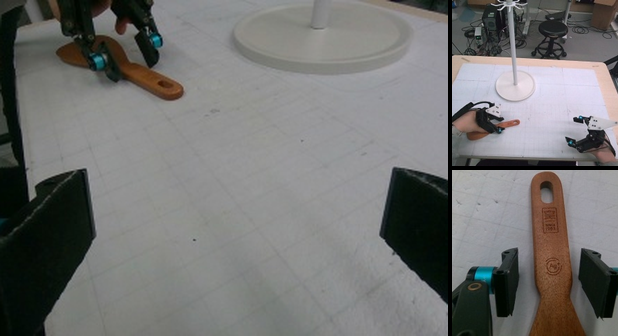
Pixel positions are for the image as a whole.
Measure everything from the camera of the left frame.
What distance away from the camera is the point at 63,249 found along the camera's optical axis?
0.236ft

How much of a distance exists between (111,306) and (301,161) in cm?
15.1

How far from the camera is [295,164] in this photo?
0.715ft

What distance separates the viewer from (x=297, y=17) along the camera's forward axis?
413 mm

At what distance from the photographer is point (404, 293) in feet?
0.490

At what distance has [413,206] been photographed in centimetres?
8.6

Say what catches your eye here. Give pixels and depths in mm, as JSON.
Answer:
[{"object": "spatula", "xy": [150, 79], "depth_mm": 305}]

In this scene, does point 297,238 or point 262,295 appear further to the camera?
point 297,238

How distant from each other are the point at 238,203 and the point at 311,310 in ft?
0.240

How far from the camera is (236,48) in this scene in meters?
0.376

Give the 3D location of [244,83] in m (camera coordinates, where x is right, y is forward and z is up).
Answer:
(0.020, 0.309, 0.086)

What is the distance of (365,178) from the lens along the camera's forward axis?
8.10 inches

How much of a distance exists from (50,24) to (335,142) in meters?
0.512

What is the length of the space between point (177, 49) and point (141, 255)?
0.958 ft

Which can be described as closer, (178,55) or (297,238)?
(297,238)

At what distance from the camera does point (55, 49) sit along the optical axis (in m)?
0.409

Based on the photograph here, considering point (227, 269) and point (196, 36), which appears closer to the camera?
point (227, 269)

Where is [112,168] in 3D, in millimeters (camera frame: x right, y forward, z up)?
(-83, 222, -1)
